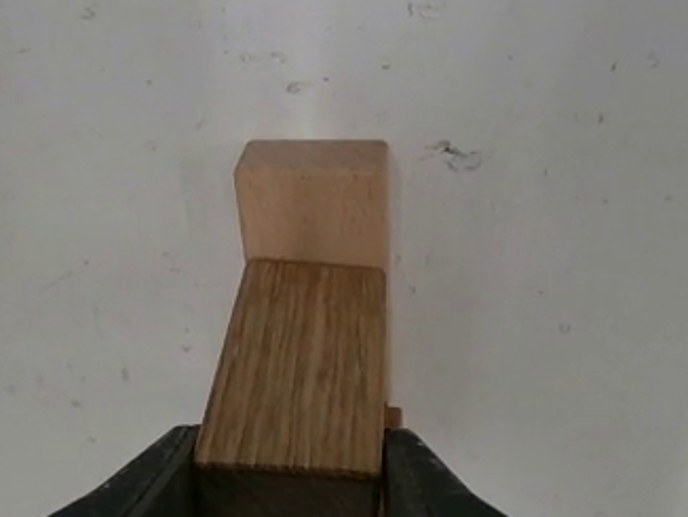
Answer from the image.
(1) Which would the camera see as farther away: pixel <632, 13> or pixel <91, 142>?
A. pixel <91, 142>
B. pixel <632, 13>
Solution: A. pixel <91, 142>
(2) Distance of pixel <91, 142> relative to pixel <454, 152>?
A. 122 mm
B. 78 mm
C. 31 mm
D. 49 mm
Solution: B. 78 mm
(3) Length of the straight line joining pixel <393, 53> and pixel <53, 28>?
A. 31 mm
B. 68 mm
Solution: B. 68 mm
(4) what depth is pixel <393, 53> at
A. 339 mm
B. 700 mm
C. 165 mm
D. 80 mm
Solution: C. 165 mm
